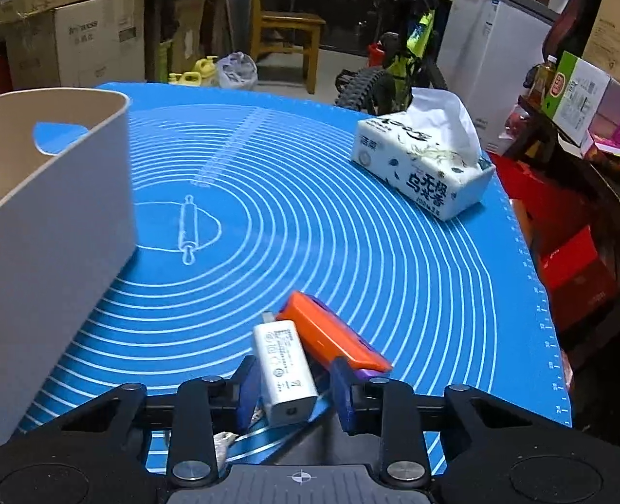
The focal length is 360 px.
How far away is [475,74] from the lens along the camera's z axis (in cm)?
114.8

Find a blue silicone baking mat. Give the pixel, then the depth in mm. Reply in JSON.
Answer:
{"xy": [351, 241], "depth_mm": 298}

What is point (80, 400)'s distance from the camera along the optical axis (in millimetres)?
165

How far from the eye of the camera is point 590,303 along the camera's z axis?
60.0cm

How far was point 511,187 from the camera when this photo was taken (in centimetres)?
86.7

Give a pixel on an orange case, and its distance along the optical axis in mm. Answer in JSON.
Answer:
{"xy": [327, 329], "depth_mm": 192}

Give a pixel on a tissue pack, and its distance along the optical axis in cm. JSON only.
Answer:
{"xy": [419, 168], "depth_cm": 33.2}

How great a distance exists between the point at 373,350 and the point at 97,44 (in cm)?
107.7

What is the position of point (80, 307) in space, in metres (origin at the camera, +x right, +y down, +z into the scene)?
(-0.137, 0.030, 0.185)

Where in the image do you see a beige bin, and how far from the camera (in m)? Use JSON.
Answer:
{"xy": [11, 241], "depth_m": 0.116}

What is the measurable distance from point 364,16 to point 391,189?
290.5 centimetres

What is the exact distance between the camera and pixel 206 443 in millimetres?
62

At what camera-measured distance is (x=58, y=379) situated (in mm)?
170

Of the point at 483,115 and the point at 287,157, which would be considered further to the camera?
the point at 483,115

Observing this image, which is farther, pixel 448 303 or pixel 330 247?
pixel 330 247

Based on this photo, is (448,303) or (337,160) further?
(337,160)

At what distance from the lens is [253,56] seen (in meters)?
1.73

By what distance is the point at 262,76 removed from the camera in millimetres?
2056

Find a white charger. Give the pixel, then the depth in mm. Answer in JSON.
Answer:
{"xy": [284, 370], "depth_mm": 167}

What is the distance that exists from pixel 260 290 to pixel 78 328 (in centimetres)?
12.5

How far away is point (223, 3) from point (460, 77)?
120.1 cm

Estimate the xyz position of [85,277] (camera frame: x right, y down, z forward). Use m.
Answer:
(-0.131, 0.012, 0.184)
